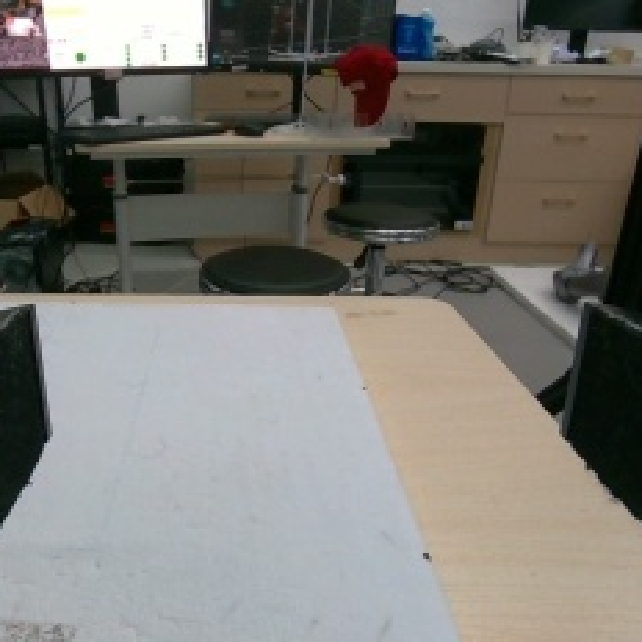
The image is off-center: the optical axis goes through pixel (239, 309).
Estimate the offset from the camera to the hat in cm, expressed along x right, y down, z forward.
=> (32.8, -61.1, 151.9)
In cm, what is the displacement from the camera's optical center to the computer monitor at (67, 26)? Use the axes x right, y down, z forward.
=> (-47.2, -77.6, 164.3)
